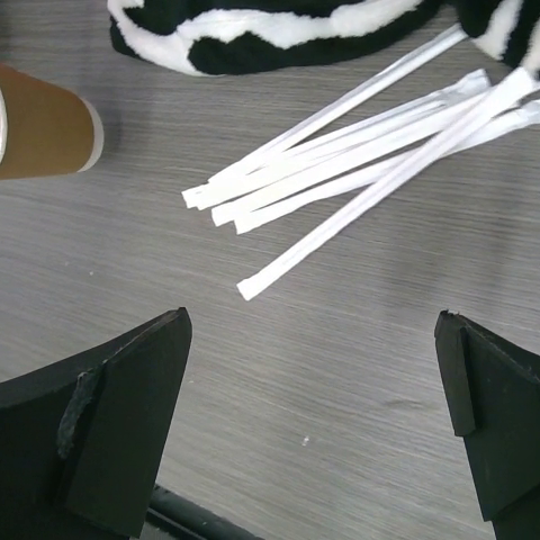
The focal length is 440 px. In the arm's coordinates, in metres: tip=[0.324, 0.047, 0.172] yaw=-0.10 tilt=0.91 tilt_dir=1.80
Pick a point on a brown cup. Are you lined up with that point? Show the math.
Brown cup: at (55, 134)
Where the gripper would land if lowered vertically: (409, 290)
Gap right in the picture ≈ -0.233 m
Gap up in the picture ≈ 0.108 m
Picture right, in the arm's axes = (cos(yaw), sin(yaw)) = (cos(-0.10), sin(-0.10)) = (0.995, -0.100)
Picture up, in the arm's axes = (-sin(yaw), cos(yaw)) = (0.100, 0.995)
Move = gap right × picture right + gap up × picture up = -0.233 × (0.995, -0.100) + 0.108 × (0.100, 0.995) = (-0.221, 0.131) m
Target = tip + move = (0.324, 0.047) + (-0.221, 0.131) = (0.103, 0.178) m
Distance to move = √((-0.221)² + 0.131²) = 0.257 m
Lined up (within 0.02 m)? 0.257 ≥ 0.02, so no
